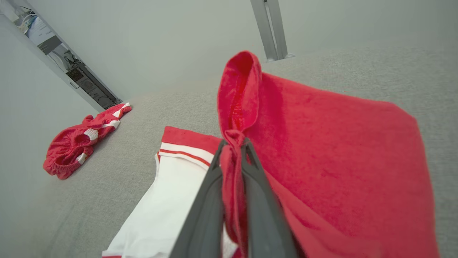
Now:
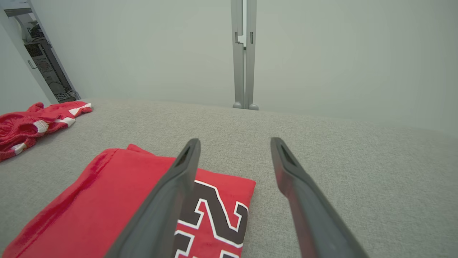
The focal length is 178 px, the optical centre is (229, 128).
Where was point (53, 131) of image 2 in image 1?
[104, 136]
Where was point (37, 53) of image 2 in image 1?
[79, 76]
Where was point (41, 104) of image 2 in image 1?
[91, 116]
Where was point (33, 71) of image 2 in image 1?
[78, 90]
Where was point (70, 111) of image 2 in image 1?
[114, 114]
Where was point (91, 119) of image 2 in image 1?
[132, 116]
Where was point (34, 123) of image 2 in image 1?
[85, 132]
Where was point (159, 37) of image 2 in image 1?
[170, 17]
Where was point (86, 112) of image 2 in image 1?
[127, 111]
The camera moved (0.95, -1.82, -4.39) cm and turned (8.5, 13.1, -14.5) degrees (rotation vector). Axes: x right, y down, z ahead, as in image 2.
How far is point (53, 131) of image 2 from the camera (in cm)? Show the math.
In image 1: (104, 136)
Lens distortion: too large to triangulate
Estimated depth ~ 36.7 cm
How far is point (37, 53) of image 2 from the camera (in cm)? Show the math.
In image 1: (79, 76)
Lens distortion: too large to triangulate
Estimated depth ~ 137.8 cm
